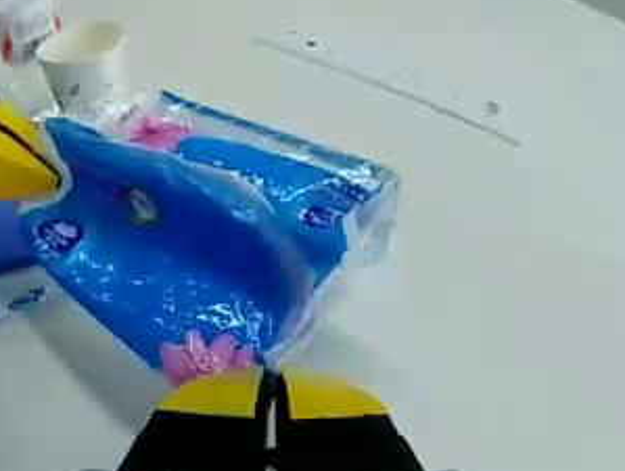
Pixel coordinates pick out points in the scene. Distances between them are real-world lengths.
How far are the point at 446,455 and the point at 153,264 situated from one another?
15.7 cm

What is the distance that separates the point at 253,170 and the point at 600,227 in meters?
0.27

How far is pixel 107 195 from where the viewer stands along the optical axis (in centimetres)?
15.6

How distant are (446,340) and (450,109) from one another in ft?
0.74

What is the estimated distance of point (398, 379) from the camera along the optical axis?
211mm

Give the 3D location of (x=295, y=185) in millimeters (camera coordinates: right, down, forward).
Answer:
(-6, -18, 155)

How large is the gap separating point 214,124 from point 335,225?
0.08 meters

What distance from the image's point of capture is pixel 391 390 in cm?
20.7

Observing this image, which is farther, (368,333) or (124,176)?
(368,333)

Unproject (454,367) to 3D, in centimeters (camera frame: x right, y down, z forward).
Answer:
(7.4, 7.0, 21.6)

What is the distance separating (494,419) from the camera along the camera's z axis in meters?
0.20

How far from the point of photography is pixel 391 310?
0.778ft

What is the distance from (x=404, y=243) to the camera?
0.881 ft

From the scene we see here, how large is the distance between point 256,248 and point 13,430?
0.539 ft

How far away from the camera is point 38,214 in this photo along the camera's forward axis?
0.16m

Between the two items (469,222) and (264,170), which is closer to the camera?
(264,170)

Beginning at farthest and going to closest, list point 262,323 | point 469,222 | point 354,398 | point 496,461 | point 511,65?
point 511,65 → point 469,222 → point 496,461 → point 262,323 → point 354,398

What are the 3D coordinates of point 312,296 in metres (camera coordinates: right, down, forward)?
(0.000, 0.018, 0.133)

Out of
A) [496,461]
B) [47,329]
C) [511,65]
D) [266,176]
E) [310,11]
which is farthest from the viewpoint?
[310,11]

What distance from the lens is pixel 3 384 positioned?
0.18 meters

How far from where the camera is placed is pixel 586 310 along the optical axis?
0.782 feet

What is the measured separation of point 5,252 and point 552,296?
0.34 m

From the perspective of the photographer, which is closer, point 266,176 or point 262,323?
point 262,323
